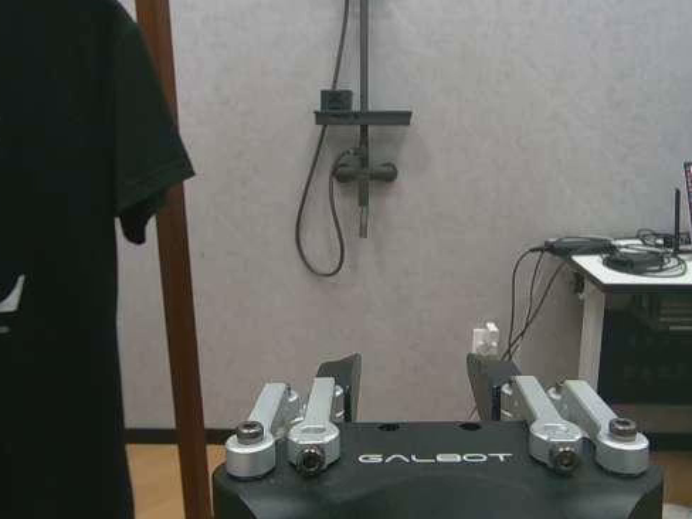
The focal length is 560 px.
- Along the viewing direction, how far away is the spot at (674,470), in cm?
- ~170.9 centimetres
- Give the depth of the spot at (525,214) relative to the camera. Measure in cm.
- ~170.2 centimetres
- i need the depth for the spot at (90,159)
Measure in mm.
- ~581 millimetres
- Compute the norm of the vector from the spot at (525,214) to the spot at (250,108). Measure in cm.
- ~90.8 centimetres
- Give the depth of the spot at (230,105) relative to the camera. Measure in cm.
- ~171.3 centimetres
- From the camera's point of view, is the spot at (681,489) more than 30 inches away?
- yes
